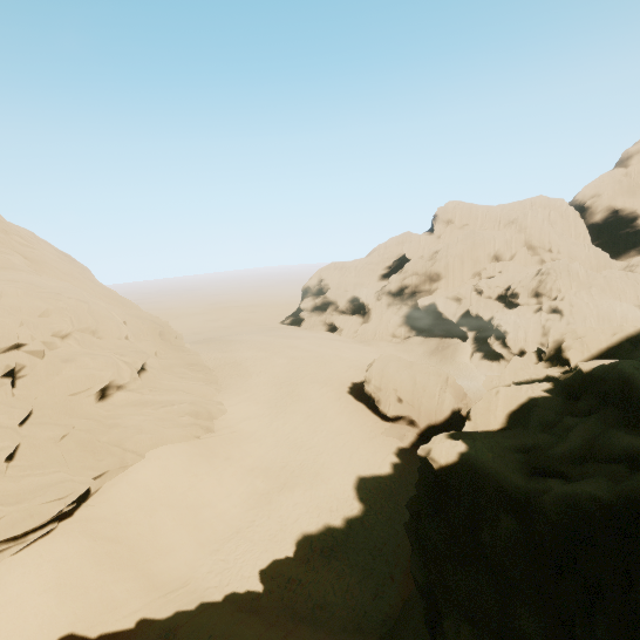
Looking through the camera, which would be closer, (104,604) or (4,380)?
(104,604)

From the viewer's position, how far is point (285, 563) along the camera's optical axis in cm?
1916

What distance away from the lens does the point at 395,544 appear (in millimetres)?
20747

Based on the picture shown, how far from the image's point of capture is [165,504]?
65.0 ft

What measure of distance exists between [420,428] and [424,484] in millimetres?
22742

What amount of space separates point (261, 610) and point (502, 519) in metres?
12.8

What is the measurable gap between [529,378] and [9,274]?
32.4 metres

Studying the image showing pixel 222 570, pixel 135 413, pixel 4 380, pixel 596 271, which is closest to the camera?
pixel 4 380

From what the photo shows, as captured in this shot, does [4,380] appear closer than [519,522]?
No

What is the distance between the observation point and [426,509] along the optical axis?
11271 mm

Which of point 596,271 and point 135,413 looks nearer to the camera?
point 135,413

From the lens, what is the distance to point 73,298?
22.6 m

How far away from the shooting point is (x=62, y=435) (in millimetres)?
17663

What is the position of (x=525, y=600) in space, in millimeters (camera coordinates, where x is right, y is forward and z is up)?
(4382, 8295, -6032)

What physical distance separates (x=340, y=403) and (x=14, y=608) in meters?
26.9

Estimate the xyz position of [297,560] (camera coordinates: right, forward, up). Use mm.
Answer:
(-1239, 19540, -12648)

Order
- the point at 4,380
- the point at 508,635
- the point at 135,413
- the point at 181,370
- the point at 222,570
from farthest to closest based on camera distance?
the point at 181,370 > the point at 135,413 > the point at 222,570 > the point at 4,380 > the point at 508,635

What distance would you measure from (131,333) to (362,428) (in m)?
21.4

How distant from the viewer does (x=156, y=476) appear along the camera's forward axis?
2052cm

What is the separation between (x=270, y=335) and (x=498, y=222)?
52.3 meters

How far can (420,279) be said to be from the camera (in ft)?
240

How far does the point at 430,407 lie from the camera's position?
33.2 m

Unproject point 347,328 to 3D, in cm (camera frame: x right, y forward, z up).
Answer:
(560, 7949, -199)
